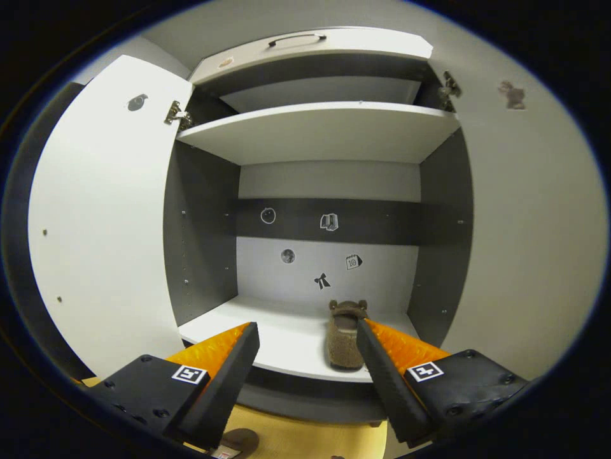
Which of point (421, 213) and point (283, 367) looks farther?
point (421, 213)

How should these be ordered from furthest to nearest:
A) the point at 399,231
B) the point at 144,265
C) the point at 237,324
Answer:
the point at 399,231 → the point at 237,324 → the point at 144,265

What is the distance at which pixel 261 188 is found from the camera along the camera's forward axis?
0.546 meters

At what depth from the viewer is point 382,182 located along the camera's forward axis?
0.469 meters

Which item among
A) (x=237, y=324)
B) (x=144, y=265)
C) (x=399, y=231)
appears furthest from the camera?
(x=399, y=231)

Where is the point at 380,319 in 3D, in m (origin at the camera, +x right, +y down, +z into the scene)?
(0.186, 0.253, 0.437)

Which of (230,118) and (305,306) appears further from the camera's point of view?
(305,306)

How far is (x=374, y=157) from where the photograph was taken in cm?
44.4

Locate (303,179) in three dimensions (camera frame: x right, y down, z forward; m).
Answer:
(-0.004, -0.148, 0.518)

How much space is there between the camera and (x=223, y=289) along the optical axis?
1.648 feet

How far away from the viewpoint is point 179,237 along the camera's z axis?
354mm

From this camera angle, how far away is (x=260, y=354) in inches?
11.57

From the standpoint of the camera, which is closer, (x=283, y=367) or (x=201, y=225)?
(x=283, y=367)

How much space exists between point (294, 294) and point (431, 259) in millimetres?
359

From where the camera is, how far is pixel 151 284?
0.269m

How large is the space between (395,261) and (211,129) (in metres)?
0.522

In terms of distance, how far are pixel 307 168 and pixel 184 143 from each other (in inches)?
12.43

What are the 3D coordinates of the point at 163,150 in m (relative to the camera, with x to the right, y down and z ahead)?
(-0.262, -0.168, 0.282)

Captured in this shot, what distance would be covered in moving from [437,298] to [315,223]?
13.53 inches

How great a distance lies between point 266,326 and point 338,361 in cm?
21.2

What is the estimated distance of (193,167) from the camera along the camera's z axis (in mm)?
379

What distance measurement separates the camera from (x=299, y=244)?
52.2 centimetres

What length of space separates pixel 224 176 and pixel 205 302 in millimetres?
371
